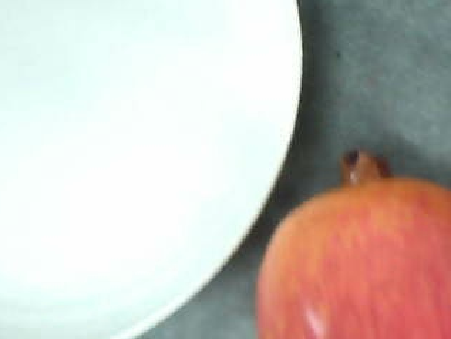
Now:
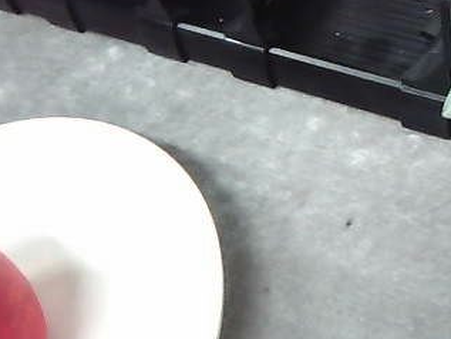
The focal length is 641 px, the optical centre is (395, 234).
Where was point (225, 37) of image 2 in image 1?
out of view
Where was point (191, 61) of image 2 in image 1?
out of view
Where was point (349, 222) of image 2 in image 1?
out of view
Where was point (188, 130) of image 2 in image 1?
out of view
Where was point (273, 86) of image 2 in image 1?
out of view
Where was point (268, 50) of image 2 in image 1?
out of view
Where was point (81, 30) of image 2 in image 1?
out of view
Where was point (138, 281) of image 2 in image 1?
[189, 28]
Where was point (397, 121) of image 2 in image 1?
out of view
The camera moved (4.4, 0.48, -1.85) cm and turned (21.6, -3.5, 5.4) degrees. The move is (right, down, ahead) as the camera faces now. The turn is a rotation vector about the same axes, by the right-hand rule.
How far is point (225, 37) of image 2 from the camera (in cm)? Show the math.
In image 1: out of view, so can't triangulate
Depth ≈ 29.9 cm
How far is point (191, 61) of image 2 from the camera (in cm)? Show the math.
In image 1: out of view, so can't triangulate
Depth ≈ 32.8 cm
